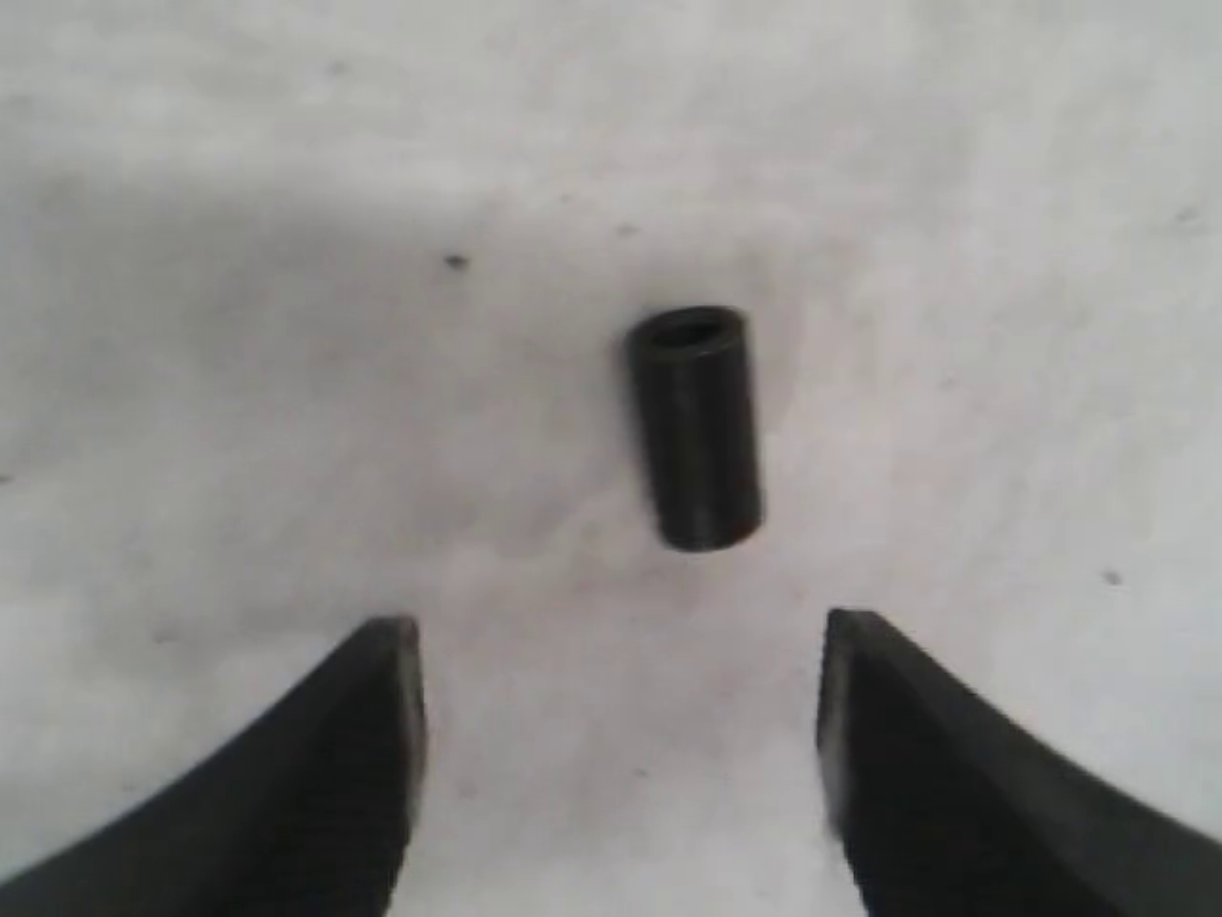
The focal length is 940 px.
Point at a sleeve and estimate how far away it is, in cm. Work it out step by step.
Position in the image: (695, 426)
Edges: (683, 309), (707, 550)
Size in the image = √((707 − 683)² + (550 − 309)²) = 242 px
Actual size ≈ 3.7 cm
Depth = focal length × actual size ÷ size in the image = 940 × 3.7 ÷ 242 = 14.4 cm
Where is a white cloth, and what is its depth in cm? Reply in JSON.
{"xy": [230, 230], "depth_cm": 10.5}
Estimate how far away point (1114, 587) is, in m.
0.212
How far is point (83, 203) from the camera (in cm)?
9.8
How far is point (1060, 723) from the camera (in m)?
0.219
